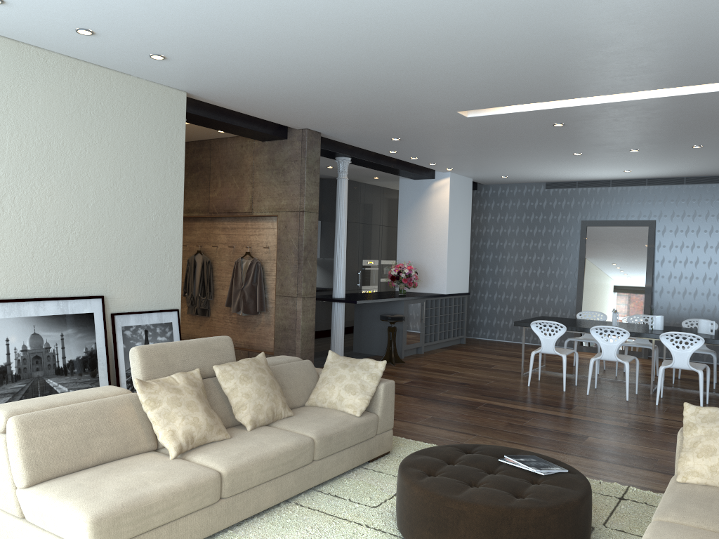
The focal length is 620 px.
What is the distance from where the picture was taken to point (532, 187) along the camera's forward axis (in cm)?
1154

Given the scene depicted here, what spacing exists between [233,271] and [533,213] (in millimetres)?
6111

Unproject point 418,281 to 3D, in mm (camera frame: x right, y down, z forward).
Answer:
(950, 199, 10086)

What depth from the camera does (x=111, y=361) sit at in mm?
5213

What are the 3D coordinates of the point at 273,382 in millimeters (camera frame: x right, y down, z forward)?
(-590, 778, 4273)

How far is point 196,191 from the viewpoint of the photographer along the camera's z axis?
828 centimetres

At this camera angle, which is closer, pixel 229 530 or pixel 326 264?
pixel 229 530

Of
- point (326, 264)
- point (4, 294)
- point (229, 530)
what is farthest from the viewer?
point (326, 264)

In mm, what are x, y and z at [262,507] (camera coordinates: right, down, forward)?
(-556, 1358, 3557)

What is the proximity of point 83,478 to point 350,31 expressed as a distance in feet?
10.0

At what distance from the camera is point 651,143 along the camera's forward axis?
7.47 m

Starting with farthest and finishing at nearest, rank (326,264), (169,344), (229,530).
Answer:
(326,264)
(169,344)
(229,530)

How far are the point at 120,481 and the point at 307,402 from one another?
1.80 m

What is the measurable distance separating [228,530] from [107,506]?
80 cm

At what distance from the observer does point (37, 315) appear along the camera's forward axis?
4636 millimetres

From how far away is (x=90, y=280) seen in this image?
16.5 feet

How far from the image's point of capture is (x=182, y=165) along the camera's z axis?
5758mm

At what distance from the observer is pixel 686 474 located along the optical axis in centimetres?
330

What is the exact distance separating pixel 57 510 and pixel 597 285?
974 centimetres

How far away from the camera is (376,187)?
12783 mm

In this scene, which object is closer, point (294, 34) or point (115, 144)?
point (294, 34)

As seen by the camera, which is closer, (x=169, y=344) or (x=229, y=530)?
(x=229, y=530)

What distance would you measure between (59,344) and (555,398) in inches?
200
